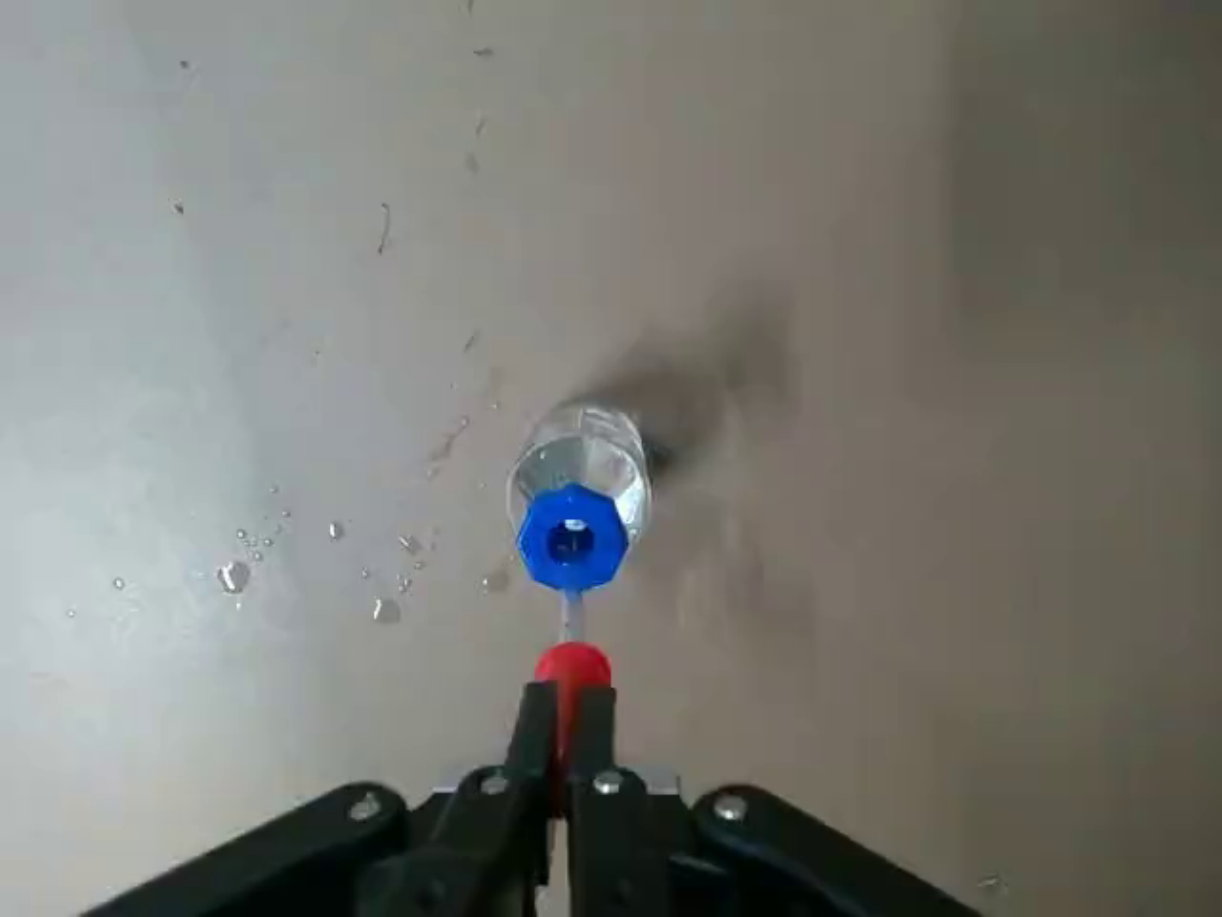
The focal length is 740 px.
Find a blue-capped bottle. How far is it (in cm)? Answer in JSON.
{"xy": [579, 495], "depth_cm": 23.7}
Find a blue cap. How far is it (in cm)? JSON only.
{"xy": [569, 535], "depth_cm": 24.6}
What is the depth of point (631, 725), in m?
0.38
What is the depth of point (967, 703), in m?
0.38
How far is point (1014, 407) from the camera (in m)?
0.34
